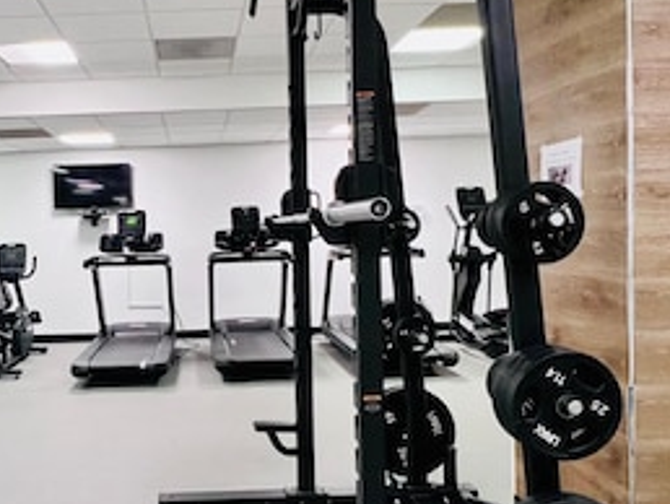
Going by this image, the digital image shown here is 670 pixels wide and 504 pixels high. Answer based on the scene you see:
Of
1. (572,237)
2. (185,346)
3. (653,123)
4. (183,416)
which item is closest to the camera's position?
(572,237)

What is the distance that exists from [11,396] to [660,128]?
575 cm

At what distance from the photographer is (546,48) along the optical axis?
3100 mm

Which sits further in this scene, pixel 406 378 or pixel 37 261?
pixel 37 261

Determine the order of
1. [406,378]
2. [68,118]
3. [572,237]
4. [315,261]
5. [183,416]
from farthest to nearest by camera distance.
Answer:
[315,261]
[68,118]
[183,416]
[406,378]
[572,237]

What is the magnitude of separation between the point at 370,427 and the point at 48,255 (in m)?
8.08

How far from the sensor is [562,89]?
9.90ft

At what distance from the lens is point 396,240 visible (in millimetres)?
2904

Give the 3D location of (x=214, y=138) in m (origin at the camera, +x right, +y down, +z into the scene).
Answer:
(-1.75, -1.55, 9.17)

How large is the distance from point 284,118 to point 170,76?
172cm

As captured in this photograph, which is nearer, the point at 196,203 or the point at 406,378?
the point at 406,378

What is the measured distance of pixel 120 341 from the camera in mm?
7972

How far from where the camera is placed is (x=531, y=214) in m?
2.16

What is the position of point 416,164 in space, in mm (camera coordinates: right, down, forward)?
(979, -1222, 10057)

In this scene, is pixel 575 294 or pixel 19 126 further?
pixel 19 126

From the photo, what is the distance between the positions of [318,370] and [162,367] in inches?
68.8

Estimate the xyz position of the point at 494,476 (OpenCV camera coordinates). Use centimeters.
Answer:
(87, 134, 436)

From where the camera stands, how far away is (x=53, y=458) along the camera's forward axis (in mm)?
4305

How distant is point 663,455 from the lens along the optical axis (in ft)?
8.94

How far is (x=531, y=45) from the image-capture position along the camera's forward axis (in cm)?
321

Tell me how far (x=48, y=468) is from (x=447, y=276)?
23.5 ft

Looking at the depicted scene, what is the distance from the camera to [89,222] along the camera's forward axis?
8.73m

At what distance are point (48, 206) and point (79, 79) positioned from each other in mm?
3525
